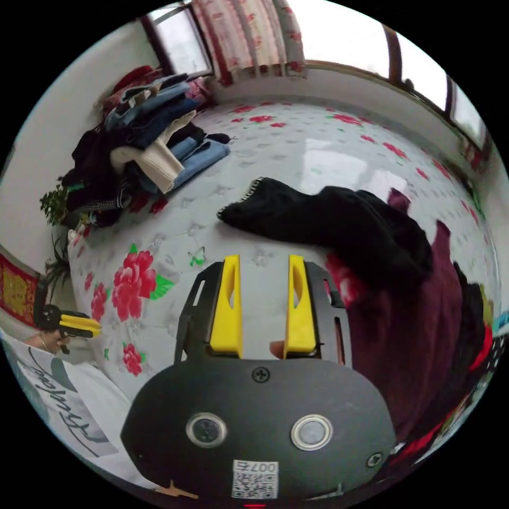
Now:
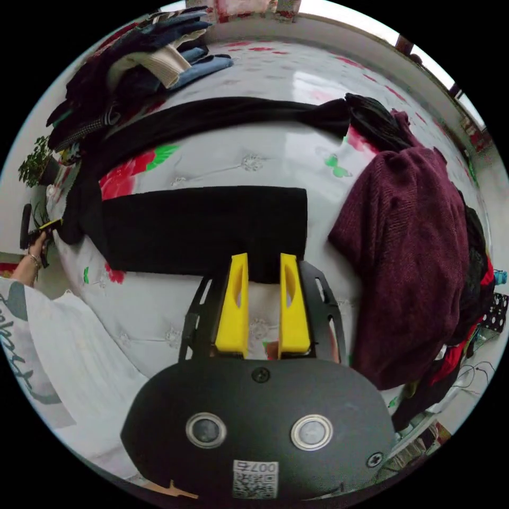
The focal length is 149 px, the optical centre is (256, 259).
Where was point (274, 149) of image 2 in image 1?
[245, 308]
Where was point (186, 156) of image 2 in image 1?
[178, 298]
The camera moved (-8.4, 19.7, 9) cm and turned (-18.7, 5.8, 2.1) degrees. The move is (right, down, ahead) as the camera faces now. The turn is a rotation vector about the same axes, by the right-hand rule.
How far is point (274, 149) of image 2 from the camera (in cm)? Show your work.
Same point in image 1: (245, 308)
Lens distortion: too large to triangulate
Estimated depth ≈ 22.3 cm
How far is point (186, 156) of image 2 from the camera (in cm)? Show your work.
Same point in image 1: (178, 298)
Lens distortion: too large to triangulate
Estimated depth ≈ 23.2 cm
